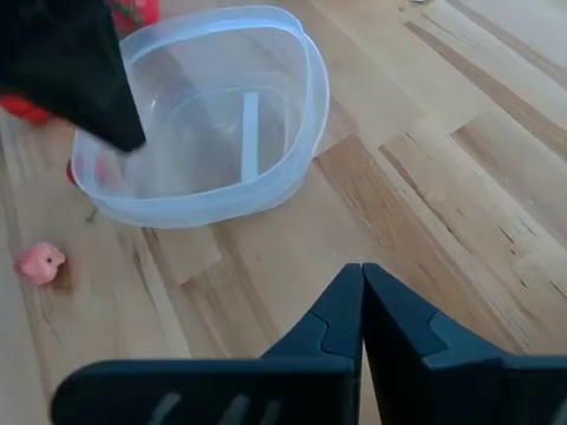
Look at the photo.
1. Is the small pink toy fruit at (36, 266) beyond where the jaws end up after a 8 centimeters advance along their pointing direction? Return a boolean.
true
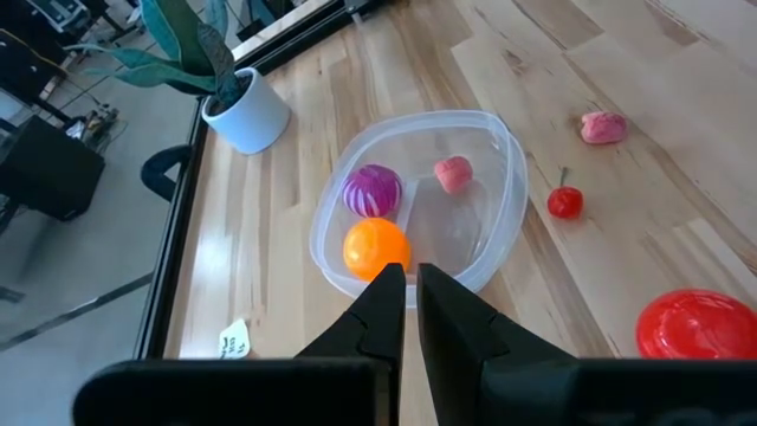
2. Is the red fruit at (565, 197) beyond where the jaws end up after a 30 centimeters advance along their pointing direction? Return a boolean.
false
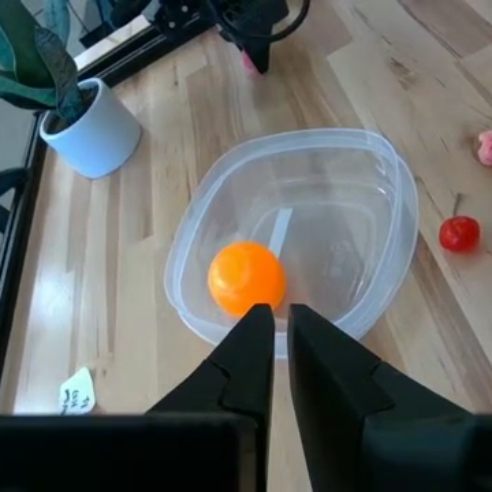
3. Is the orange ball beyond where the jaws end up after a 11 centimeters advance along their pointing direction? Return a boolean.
true
